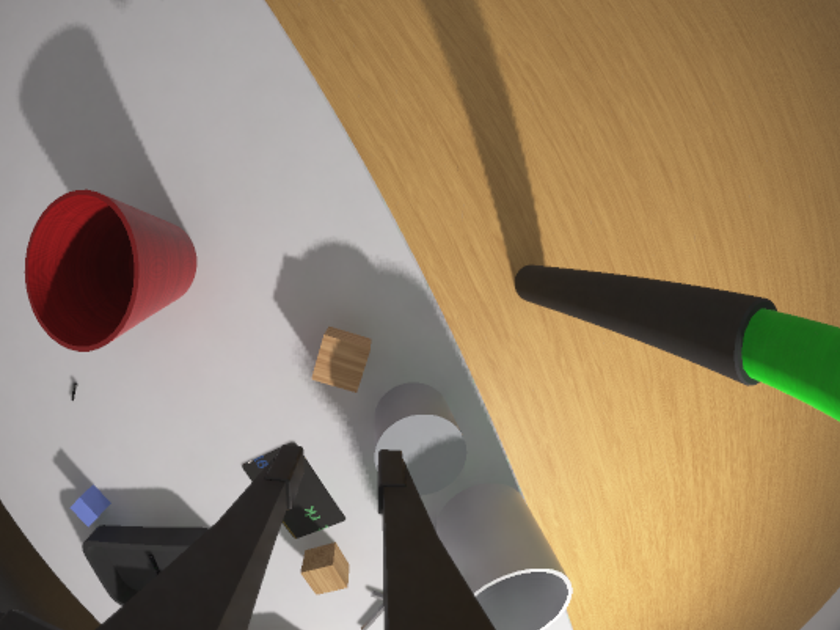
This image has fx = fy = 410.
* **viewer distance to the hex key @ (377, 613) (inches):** 13.7
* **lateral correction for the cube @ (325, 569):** left
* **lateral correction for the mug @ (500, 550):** right
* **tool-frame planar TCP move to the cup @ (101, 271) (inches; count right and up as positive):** -7.3, 2.8
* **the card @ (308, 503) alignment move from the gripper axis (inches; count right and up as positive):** -1.7, -5.0
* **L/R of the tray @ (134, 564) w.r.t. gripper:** left
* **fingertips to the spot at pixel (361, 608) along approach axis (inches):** 6.8
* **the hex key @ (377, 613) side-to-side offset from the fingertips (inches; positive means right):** 0.7
